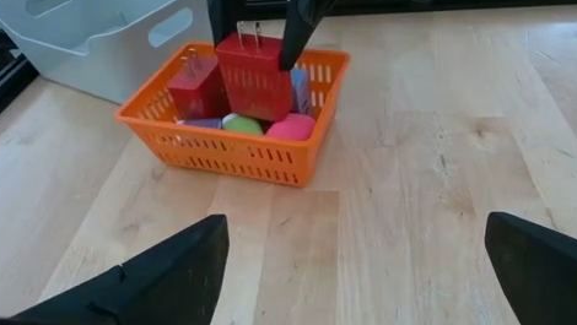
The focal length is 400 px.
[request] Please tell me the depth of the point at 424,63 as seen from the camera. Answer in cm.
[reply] around 39.0 cm
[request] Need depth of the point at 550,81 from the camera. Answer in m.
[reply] around 0.343 m
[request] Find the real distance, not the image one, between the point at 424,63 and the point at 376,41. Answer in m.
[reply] around 0.066 m
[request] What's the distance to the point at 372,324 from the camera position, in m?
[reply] around 0.219 m
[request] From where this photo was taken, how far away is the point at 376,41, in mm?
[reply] around 431 mm
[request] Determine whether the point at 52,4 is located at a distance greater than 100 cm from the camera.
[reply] no
